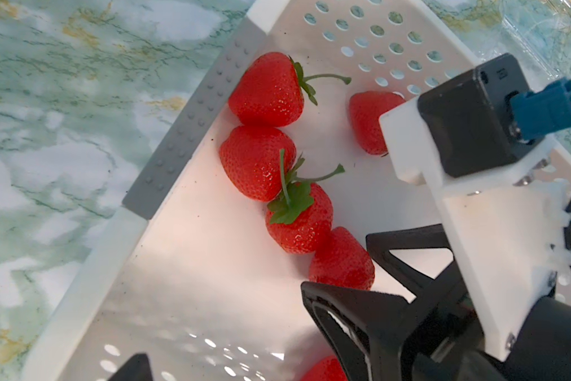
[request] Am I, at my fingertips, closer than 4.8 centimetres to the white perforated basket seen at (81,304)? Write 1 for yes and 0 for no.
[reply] 0
